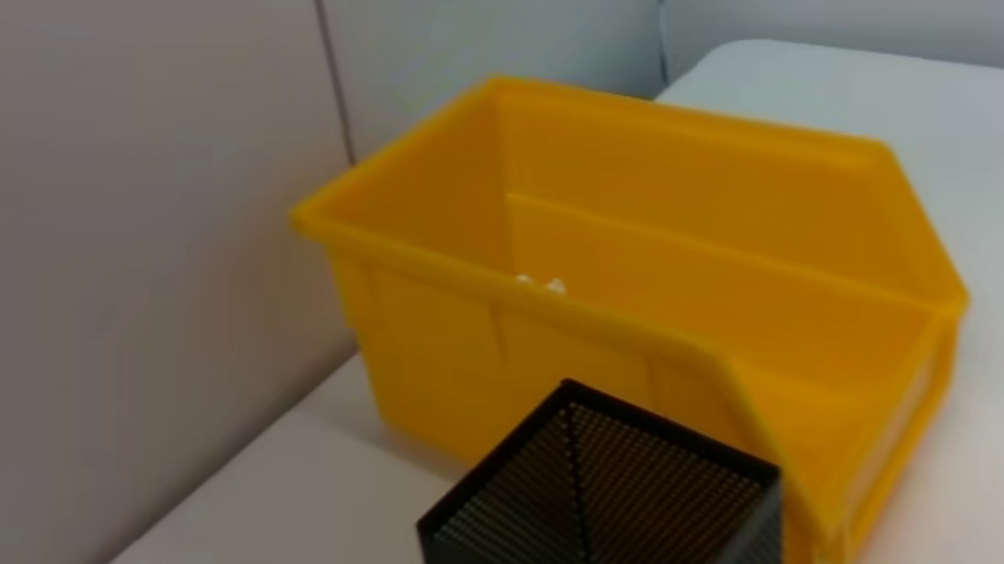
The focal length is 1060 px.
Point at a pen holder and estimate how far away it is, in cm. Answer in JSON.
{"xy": [612, 531], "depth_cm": 34.6}
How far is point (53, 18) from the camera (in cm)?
37.4
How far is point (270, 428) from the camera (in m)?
0.497
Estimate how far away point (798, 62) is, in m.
0.759
